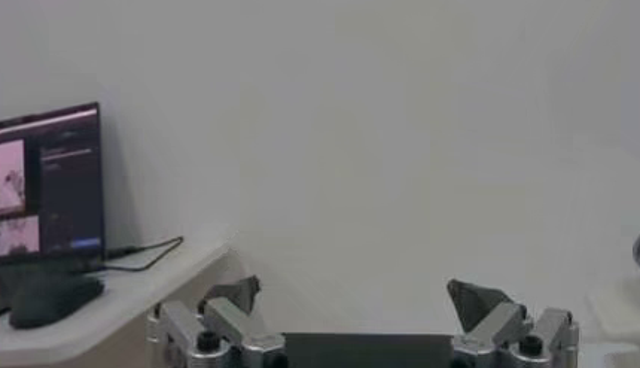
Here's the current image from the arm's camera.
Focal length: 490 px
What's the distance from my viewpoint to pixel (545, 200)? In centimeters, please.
65.8 centimeters
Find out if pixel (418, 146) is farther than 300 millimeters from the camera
Yes
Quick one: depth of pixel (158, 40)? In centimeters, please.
79.7 centimeters
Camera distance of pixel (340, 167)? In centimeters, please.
73.3 centimeters
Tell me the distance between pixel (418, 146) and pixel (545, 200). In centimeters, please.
18.6 centimeters
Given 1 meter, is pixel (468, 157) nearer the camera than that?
Yes
